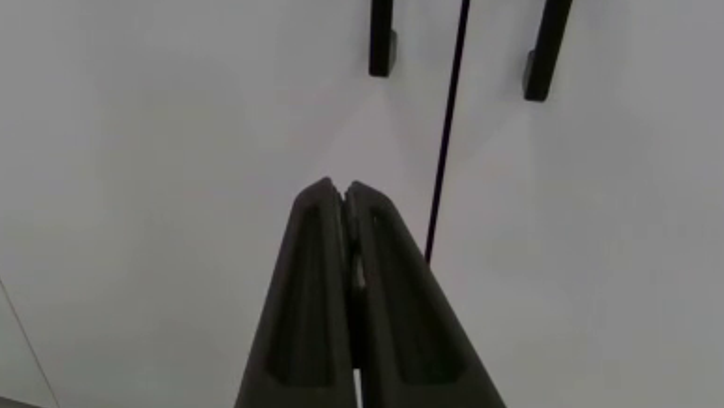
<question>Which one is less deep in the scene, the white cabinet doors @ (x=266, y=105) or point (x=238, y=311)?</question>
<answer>white cabinet doors @ (x=266, y=105)</answer>
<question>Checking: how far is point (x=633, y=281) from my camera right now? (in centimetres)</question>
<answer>36.5</answer>
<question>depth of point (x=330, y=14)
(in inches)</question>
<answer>12.3</answer>
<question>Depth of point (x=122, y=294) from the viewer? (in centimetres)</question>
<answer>50.3</answer>
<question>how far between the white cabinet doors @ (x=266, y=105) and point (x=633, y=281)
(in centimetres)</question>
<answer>23.4</answer>
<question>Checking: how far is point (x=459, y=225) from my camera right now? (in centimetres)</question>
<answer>36.9</answer>
